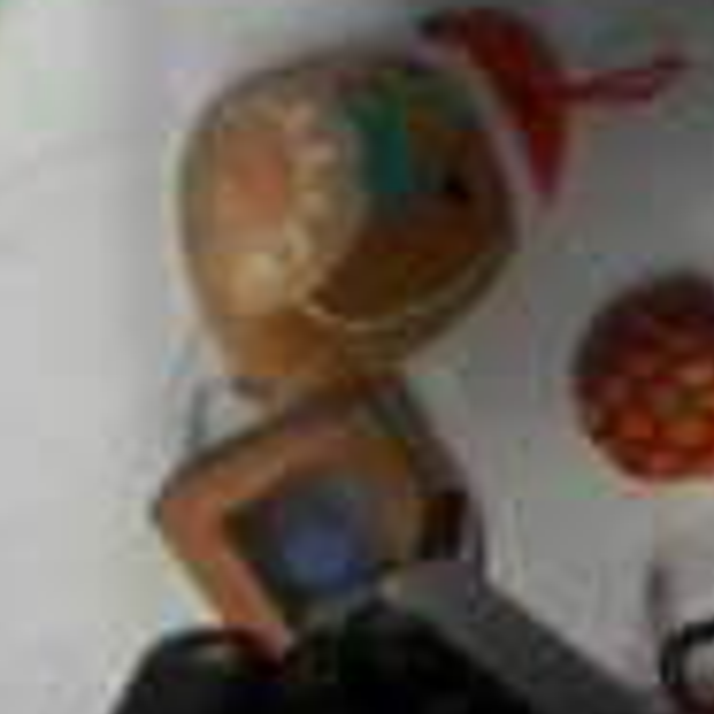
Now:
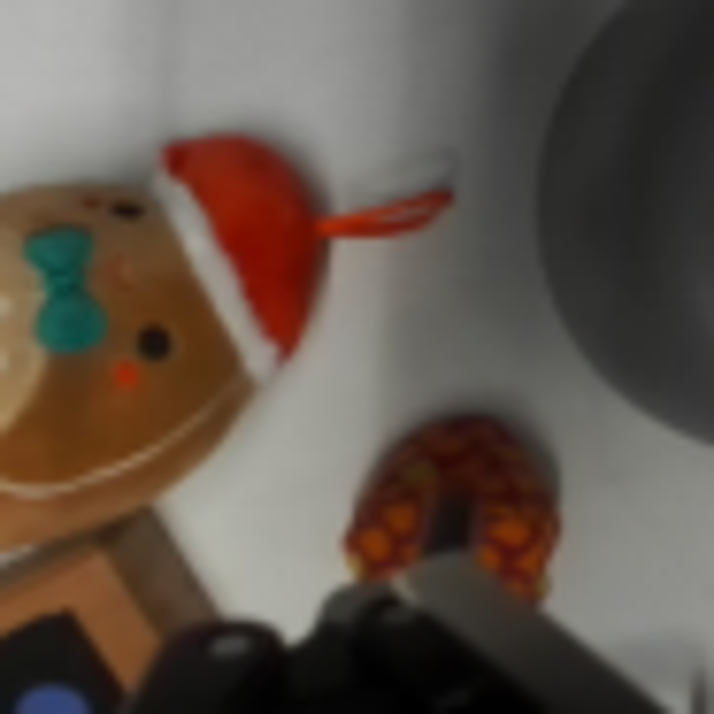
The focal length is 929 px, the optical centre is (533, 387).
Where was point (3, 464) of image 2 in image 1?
[330, 300]
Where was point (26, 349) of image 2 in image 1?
[351, 193]
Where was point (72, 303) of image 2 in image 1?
[387, 152]
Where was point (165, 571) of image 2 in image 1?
[408, 427]
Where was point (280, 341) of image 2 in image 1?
[545, 195]
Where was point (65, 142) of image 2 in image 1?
[317, 20]
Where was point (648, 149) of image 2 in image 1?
out of view
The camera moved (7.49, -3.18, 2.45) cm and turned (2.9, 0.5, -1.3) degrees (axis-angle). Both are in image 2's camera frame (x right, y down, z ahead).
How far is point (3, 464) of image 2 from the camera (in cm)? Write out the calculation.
In image 1: (330, 300)
Lens distortion: small
Without the rotation = (330, 300) rotated by (-2.9, -0.5, 1.3) degrees = (324, 342)
Shift in x = 324 - 3 = 321 px
Pixels from centre = 324 - 533 = -209 px
Depth = (focal length * move right - pixels from centre * move ahead) / shift = (929 * 7.49 - (-209) * 2.45) / 321 = (6958.21 - (-512.05)) / 321 = 7470.26 / 321 = 23.3 cm
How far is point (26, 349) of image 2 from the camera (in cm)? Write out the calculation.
In image 1: (351, 193)
Lens distortion: small
Without the rotation = (351, 193) rotated by (-2.9, -0.5, 1.3) degrees = (348, 237)
Shift in x = 348 - 26 = 322 px
Pixels from centre = 348 - 533 = -185 px
Depth = (focal length * move right - pixels from centre * move ahead) / shift = (929 * 7.49 - (-185) * 2.45) / 322 = (6958.21 - (-453.25)) / 322 = 7411.46 / 322 = 23.0 cm
